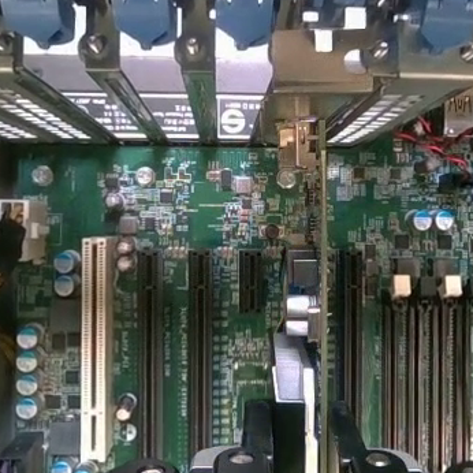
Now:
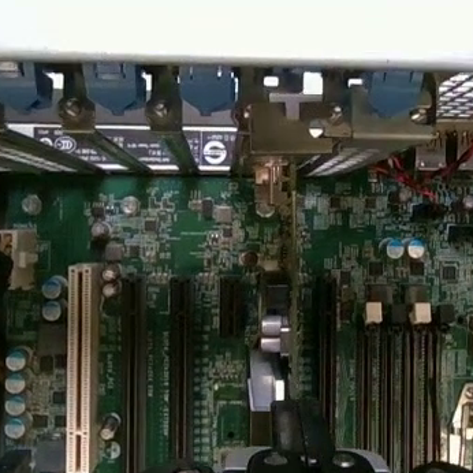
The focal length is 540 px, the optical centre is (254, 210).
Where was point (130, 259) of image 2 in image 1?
[146, 232]
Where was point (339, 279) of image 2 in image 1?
[364, 253]
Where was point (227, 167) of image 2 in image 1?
[247, 136]
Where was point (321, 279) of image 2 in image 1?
[345, 252]
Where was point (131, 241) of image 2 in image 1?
[147, 213]
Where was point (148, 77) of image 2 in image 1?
[179, 9]
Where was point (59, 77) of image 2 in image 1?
[82, 9]
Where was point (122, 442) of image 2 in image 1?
[138, 423]
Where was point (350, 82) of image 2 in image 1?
[396, 18]
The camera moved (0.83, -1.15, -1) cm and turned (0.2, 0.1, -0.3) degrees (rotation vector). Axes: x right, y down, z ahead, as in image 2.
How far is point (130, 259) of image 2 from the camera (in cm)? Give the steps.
Match in image 1: (146, 232)
Lens distortion: small
Corrected for the turn = (146, 232) rotated by (-0.2, -0.1, 0.3) degrees = (145, 233)
Parallax in y = 233 - 259 = -26 px
Pixels from centre = 233 - 210 = 23 px
Depth = (focal length · move down - pixels from centre · move ahead) / parallax = (540 · (-1.15) - 23 · (-1)) / (-26) = (-621 - (-23)) / (-26) = -598 / (-26) = 23.0 cm
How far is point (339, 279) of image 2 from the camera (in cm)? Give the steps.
Match in image 1: (364, 253)
Lens distortion: small
Corrected for the turn = (364, 253) rotated by (-0.2, -0.1, 0.3) degrees = (363, 255)
Parallax in x = 363 - 339 = 24 px
Pixels from centre = 363 - 254 = 109 px
Depth = (focal length · move right - pixels from centre · move ahead) / parallax = (540 · 0.83 - 109 · (-1)) / 24 = (448.2 - (-109)) / 24 = 557.2 / 24 = 23.2 cm
